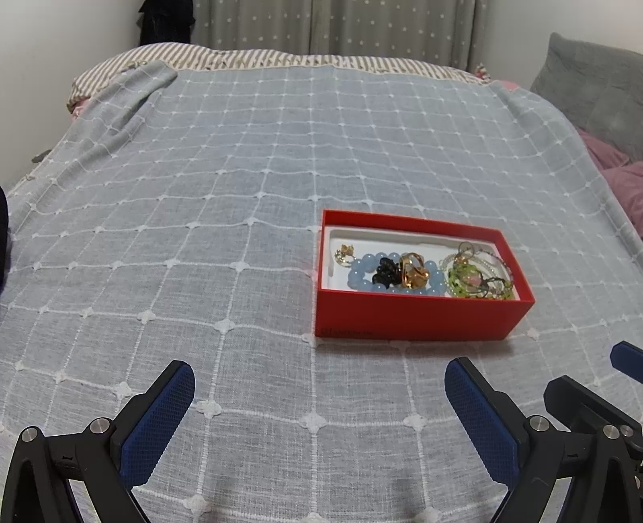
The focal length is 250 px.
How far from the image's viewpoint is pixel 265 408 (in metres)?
0.18

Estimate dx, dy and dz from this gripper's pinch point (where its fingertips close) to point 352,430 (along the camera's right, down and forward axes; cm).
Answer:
(2.1, 7.2, 4.4)

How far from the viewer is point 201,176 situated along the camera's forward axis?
421 mm

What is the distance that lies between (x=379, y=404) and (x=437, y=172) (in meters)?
0.45

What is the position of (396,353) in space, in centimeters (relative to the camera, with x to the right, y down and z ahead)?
(6.0, 6.6, 22.4)

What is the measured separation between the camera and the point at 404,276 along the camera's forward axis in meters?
0.22

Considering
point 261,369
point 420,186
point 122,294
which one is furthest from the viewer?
point 420,186

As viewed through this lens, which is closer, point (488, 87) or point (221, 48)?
point (488, 87)

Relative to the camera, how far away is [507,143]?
1.986 ft

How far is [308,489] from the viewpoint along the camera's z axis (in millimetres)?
143

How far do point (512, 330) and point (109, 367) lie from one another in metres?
0.35

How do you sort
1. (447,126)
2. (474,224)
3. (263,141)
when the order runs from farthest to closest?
1. (447,126)
2. (263,141)
3. (474,224)

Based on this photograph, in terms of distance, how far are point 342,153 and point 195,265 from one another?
0.36 metres

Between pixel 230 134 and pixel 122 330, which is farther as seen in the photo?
pixel 230 134

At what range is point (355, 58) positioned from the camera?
791 millimetres

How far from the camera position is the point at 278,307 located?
24.7 centimetres

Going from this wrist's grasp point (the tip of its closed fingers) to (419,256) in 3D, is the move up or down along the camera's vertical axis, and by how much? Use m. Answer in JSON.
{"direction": "up", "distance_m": 0.045}

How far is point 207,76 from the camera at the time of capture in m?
0.71

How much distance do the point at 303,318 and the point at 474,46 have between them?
2538 millimetres

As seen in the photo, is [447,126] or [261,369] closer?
[261,369]

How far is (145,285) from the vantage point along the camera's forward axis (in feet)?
0.82

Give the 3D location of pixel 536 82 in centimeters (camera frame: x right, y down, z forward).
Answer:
(116.3, -101.4, 102.1)

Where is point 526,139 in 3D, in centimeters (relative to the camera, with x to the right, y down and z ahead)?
(54.2, -34.5, 58.3)

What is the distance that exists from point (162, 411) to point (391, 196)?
387 millimetres

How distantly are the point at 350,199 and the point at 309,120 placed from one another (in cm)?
36.7

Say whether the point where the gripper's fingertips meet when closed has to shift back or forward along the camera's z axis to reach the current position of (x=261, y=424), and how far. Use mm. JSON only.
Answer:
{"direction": "forward", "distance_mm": 43}

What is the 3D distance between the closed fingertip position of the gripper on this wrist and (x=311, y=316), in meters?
0.11
